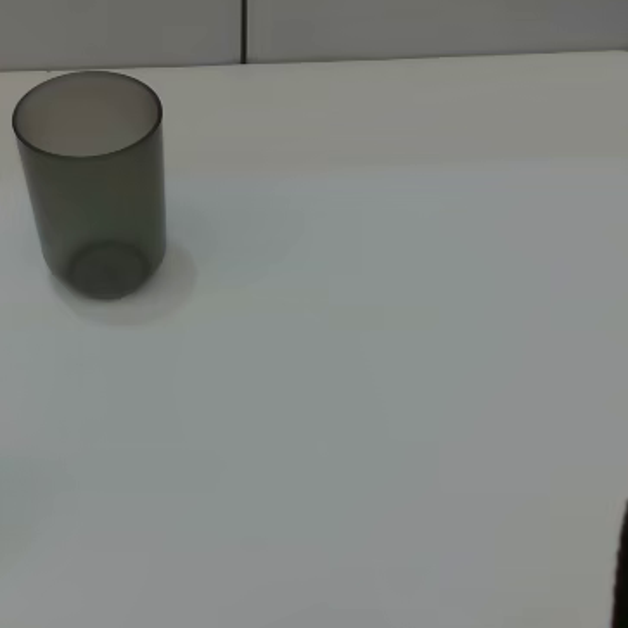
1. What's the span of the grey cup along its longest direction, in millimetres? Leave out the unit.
115
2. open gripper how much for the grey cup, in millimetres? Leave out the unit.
64
